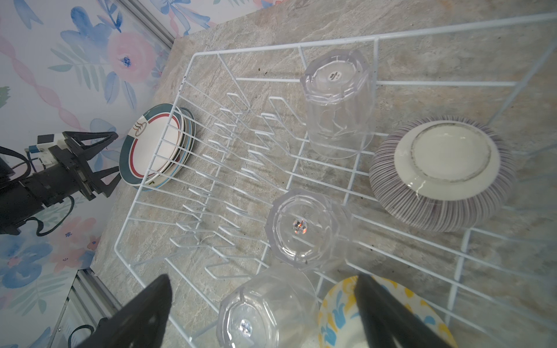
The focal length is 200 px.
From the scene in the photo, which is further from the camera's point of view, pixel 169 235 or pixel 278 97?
pixel 169 235

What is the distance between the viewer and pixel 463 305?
189 millimetres

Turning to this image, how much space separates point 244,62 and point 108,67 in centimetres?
42.1

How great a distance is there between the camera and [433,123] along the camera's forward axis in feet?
0.60

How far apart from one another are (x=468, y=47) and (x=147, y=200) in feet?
2.09

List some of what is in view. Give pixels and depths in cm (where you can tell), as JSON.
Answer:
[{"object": "yellow-blue bowl", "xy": [340, 316], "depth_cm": 18.2}, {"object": "purple-striped bowl", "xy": [443, 174], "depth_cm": 15.7}, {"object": "white wire dish rack", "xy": [229, 157]}]

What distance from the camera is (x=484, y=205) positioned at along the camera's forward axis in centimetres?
15.7

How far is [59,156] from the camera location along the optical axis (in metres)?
0.34

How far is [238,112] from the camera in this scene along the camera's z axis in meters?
0.42

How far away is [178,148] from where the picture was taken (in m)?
0.39

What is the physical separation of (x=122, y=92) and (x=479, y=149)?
778 mm

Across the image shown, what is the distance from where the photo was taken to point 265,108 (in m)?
0.38

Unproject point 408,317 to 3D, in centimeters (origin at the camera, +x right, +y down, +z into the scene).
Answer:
(4.8, 4.5, 6.5)

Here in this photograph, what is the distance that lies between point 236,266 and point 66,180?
13.45 inches

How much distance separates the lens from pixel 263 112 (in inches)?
15.01

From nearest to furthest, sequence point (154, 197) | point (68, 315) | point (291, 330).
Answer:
point (291, 330)
point (154, 197)
point (68, 315)

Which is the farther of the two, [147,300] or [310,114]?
[310,114]

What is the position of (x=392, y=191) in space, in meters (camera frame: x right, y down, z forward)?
(0.129, 0.016, 0.195)
